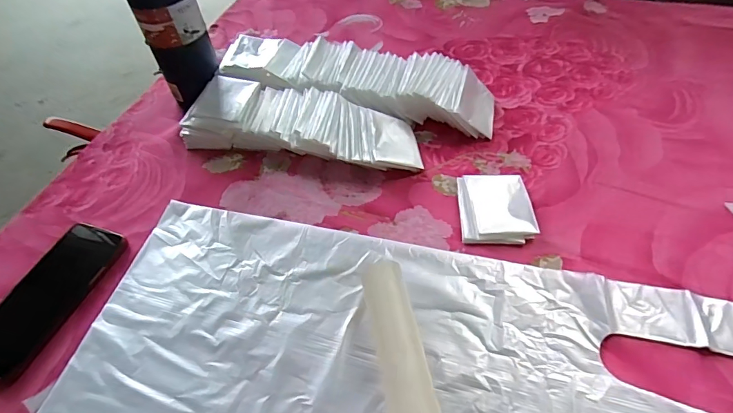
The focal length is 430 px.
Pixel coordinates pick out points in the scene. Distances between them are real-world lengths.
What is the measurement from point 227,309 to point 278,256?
7.2 centimetres

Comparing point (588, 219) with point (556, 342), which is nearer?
point (556, 342)

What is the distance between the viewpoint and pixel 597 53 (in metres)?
0.63

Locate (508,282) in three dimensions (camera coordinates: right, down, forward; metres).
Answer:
(0.137, 0.073, 0.411)

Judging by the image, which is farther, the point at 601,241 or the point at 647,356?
the point at 601,241

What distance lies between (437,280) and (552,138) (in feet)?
0.83

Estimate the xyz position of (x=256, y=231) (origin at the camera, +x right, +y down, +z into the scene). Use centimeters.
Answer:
(-12.0, 2.8, 46.6)

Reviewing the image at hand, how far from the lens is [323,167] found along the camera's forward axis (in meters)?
0.52

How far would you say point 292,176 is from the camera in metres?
0.52

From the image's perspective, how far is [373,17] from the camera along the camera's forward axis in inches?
28.31

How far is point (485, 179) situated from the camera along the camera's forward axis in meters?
0.48

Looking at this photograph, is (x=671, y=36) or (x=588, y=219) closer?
(x=588, y=219)

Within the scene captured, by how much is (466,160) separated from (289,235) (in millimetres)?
229

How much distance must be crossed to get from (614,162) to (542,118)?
10.4cm

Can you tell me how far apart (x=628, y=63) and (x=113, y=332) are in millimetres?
724

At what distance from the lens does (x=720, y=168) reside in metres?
0.48

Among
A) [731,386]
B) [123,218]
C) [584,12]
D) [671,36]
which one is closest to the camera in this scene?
[731,386]

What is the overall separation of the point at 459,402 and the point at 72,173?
20.69 inches

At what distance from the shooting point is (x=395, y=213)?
1.561 ft

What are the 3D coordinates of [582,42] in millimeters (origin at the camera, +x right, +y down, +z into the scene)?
(329, -249, 648)

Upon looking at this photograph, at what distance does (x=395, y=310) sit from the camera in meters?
0.37

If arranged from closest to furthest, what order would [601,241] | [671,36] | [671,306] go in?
[671,306] < [601,241] < [671,36]

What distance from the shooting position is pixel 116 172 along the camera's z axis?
0.54 meters
